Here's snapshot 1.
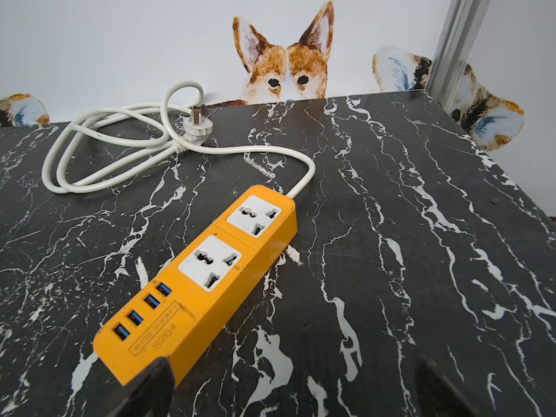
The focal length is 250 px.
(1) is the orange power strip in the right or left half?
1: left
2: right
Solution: 1
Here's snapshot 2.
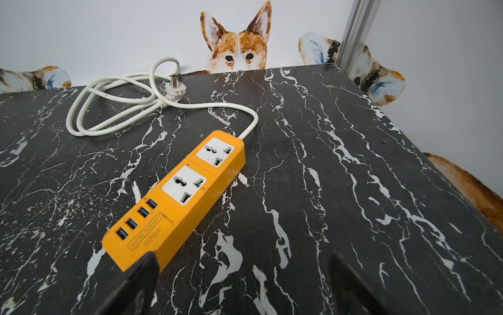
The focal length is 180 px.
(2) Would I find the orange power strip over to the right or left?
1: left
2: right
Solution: 1
